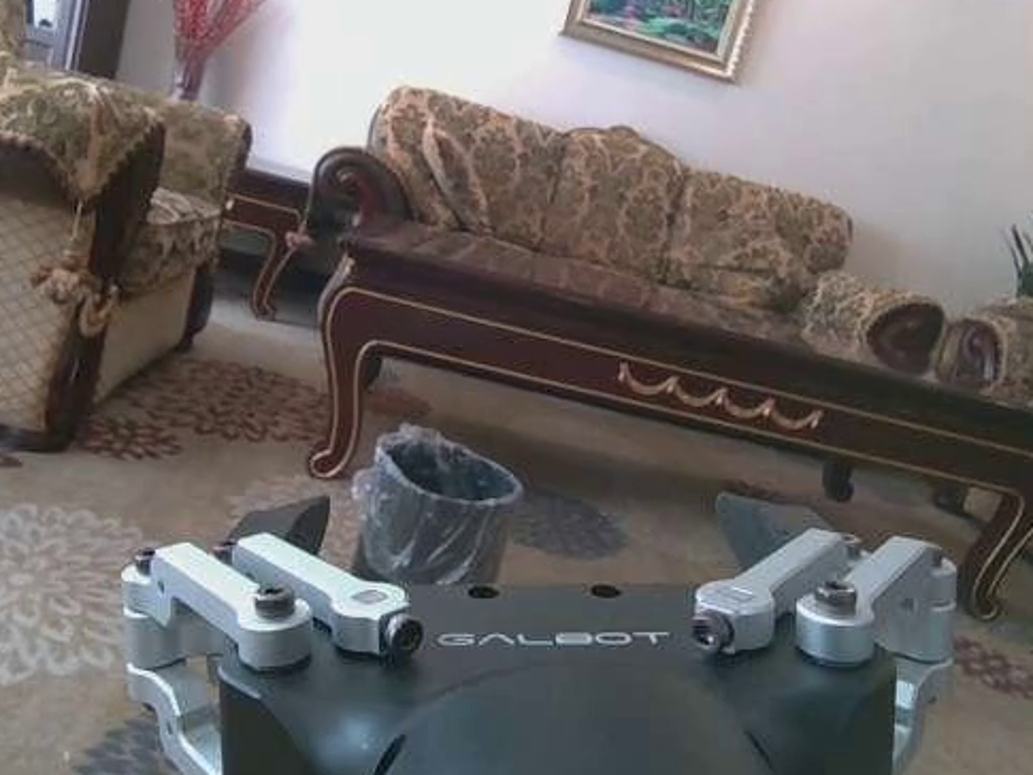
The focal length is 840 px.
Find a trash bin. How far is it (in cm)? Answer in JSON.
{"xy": [439, 501], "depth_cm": 113.3}
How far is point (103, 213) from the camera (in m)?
1.48
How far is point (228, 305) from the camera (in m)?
3.01
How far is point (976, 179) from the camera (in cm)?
386.2
